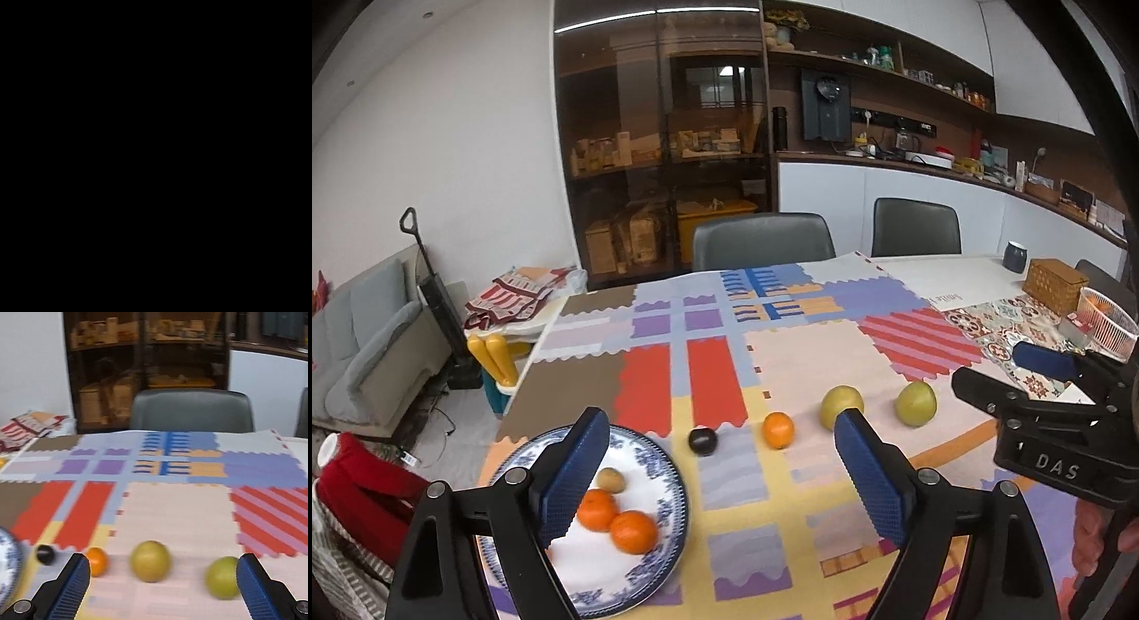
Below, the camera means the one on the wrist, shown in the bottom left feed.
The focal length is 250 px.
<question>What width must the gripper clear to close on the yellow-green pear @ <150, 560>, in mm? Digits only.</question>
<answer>50</answer>
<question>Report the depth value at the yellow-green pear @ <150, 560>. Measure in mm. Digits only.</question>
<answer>273</answer>
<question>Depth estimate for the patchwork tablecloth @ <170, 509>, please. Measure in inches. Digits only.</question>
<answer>16.1</answer>
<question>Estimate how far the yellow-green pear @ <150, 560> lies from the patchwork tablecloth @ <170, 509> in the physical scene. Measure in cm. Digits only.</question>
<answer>14.6</answer>
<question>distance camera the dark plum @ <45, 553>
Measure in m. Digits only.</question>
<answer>0.301</answer>
